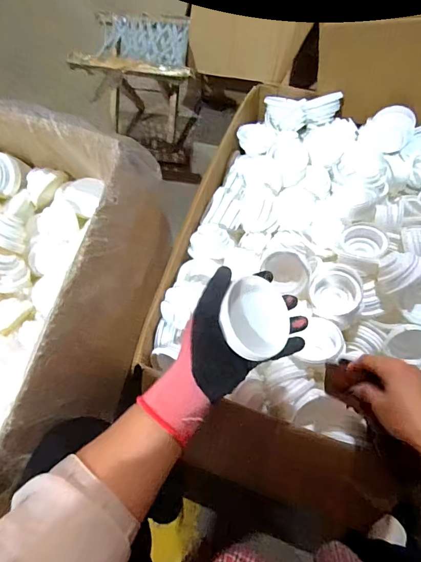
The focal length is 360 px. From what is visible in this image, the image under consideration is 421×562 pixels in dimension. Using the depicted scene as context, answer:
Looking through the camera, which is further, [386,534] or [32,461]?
[386,534]

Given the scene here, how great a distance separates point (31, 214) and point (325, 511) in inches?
32.10

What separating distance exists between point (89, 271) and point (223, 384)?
11.22 inches

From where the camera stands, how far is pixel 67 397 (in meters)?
0.50

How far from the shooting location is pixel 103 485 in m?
0.30

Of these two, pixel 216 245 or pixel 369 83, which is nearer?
pixel 216 245

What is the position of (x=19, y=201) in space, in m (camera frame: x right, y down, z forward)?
(-0.383, -0.160, 0.727)

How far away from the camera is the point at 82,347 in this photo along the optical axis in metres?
0.52

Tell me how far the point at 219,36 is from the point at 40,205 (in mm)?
684

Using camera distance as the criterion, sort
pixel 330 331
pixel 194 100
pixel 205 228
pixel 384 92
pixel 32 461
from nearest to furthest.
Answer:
pixel 32 461
pixel 330 331
pixel 205 228
pixel 384 92
pixel 194 100

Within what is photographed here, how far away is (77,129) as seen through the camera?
64.2 cm

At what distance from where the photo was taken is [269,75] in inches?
40.08

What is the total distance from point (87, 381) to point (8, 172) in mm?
464

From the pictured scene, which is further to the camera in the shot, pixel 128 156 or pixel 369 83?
pixel 369 83

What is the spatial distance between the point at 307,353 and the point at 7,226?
22.86 inches

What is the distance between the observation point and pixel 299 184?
765mm

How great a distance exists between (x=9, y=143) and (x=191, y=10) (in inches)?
25.95

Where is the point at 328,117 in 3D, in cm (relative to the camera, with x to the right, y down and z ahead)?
(24.0, -33.1, 73.5)

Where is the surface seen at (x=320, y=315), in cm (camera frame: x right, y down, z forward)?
(18.0, 5.7, 59.3)

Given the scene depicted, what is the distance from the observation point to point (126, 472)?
310 millimetres

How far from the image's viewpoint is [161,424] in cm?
32.6

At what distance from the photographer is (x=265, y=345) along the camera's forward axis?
38.5 cm

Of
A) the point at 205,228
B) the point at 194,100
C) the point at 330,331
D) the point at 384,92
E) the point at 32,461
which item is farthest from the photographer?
the point at 194,100
